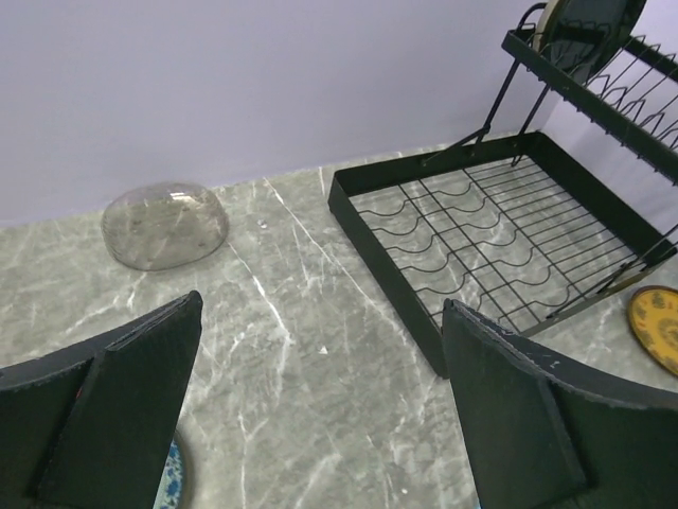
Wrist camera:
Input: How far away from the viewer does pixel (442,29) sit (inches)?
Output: 22.5
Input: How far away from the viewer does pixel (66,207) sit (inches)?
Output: 20.3
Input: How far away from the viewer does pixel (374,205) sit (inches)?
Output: 23.4
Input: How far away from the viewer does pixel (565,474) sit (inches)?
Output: 2.7
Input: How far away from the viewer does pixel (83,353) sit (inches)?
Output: 3.6
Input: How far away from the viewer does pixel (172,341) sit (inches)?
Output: 4.8
